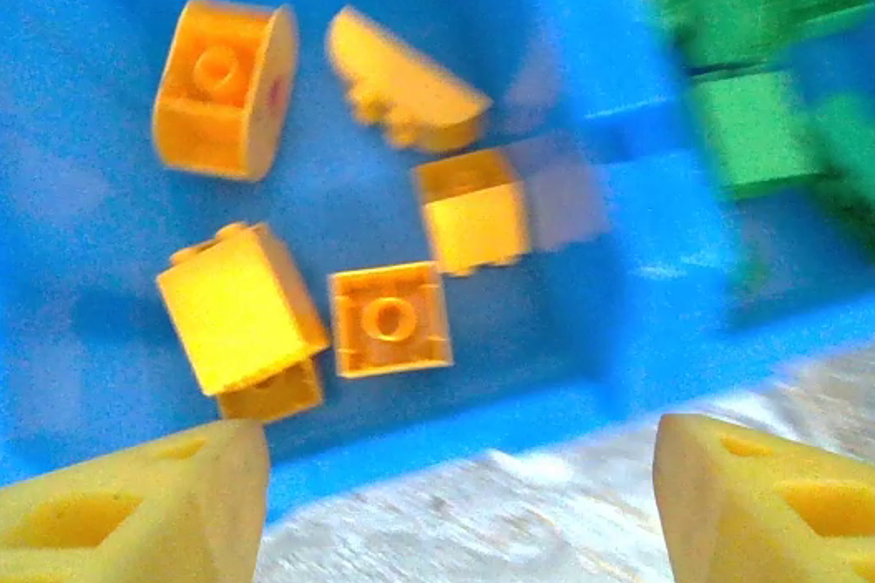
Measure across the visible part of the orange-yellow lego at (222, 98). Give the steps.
Real size: about 6.0 cm
Endpoints: (208, 173), (241, 5)
Size in pixels = sqrt((241 - 208)^2 + (173 - 5)^2) = 171 px
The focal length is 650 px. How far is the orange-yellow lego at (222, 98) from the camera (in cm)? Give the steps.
Distance = focal length * real size / size in pixels = 650 * 6.0 / 171 = 22.8 cm
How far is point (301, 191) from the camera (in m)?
0.251
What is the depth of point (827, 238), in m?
0.248
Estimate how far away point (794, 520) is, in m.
0.062
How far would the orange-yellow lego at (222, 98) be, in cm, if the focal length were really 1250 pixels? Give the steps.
Distance = focal length * real size / size in pixels = 1250 * 6.0 / 171 = 43.9 cm
